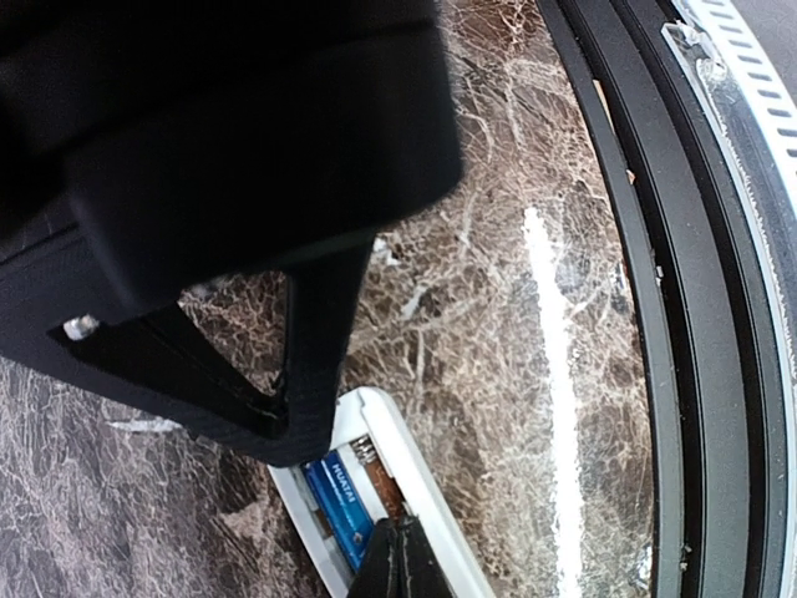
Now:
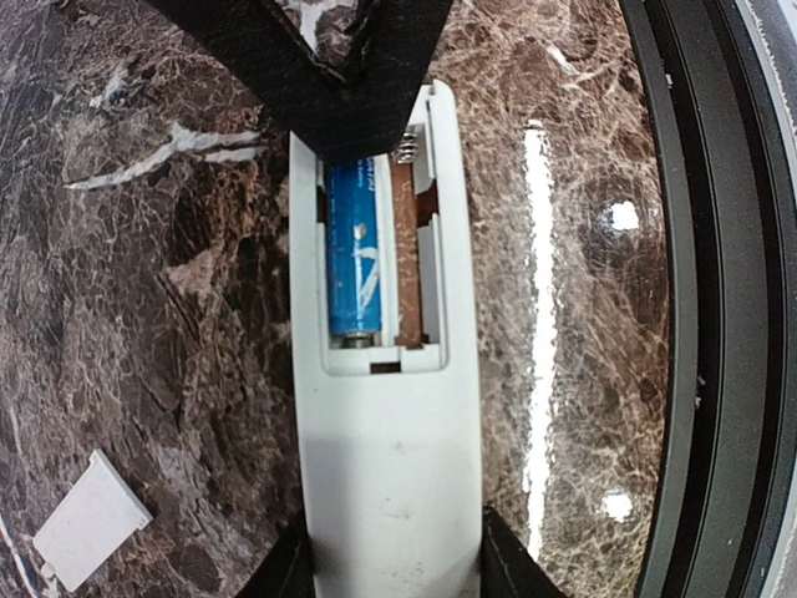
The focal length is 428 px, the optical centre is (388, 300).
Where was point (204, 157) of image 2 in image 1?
hidden
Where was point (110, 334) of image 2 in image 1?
[176, 560]
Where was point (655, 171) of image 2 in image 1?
[644, 391]
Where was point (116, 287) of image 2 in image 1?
[175, 523]
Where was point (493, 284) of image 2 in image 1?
[500, 523]
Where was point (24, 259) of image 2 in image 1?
[78, 481]
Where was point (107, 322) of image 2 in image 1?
[172, 550]
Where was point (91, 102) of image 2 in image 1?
hidden
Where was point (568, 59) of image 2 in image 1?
[562, 291]
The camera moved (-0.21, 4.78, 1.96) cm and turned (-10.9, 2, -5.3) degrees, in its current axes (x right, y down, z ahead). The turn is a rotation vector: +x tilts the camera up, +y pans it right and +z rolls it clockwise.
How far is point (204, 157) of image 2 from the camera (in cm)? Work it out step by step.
In image 1: hidden, so can't triangulate
Estimated depth ≈ 10.6 cm
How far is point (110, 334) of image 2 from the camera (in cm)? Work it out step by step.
In image 1: (176, 560)
Lens distortion: too large to triangulate
Estimated depth ≈ 10.5 cm
